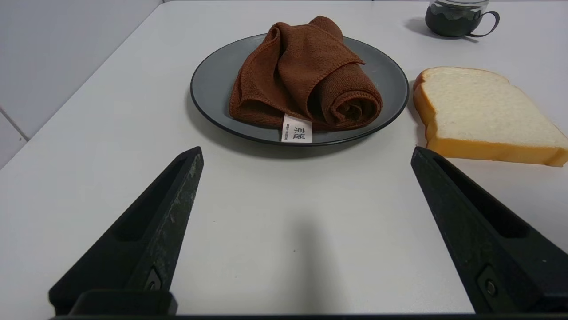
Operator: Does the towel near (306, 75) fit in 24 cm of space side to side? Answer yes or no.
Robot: Yes
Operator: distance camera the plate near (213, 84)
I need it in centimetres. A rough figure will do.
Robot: Around 31 cm.
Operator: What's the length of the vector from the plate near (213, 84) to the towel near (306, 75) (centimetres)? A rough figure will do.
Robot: Estimated: 11 cm.
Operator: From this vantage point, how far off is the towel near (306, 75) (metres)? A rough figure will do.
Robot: Its depth is about 0.26 m.
